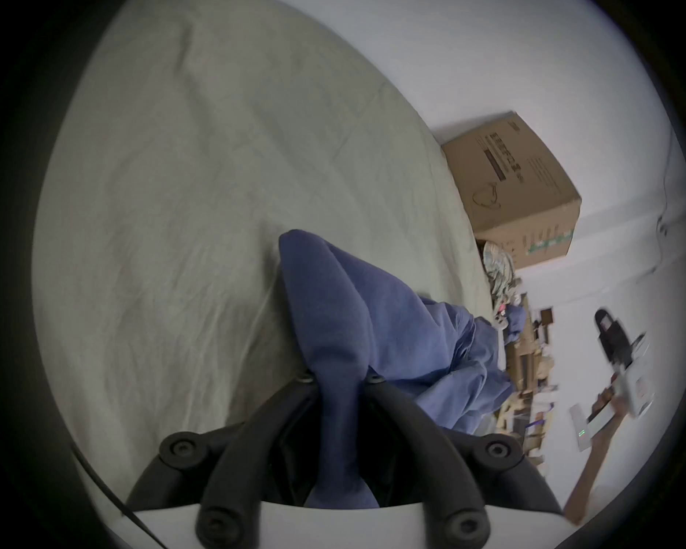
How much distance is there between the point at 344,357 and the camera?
0.087 metres

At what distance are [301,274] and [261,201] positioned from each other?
43 millimetres

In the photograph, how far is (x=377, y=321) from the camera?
11.4 cm

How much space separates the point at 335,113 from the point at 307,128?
66 mm

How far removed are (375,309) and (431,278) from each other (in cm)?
14.5

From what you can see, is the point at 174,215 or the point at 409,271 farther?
the point at 409,271

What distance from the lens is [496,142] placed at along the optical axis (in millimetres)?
670

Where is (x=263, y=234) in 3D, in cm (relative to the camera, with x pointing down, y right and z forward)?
(-1.9, -3.8, 9.2)

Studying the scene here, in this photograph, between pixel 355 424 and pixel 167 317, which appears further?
pixel 355 424

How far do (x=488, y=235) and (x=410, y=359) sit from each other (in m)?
0.781

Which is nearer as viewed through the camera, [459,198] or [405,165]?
[405,165]

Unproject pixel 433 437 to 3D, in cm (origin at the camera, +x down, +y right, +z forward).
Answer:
(5.1, 2.8, 4.8)

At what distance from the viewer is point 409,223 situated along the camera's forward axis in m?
0.221

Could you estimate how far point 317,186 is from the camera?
127 millimetres

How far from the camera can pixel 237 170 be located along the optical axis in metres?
0.088

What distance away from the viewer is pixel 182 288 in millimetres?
61

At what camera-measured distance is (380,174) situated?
0.661 feet

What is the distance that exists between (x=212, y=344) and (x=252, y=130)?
0.118 metres

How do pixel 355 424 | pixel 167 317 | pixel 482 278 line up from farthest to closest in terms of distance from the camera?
pixel 482 278, pixel 355 424, pixel 167 317

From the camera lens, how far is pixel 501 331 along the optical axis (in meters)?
0.602

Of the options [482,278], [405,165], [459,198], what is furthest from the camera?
[459,198]

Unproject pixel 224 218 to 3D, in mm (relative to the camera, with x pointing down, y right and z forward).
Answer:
(-25, -52, 80)

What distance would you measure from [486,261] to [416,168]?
542mm
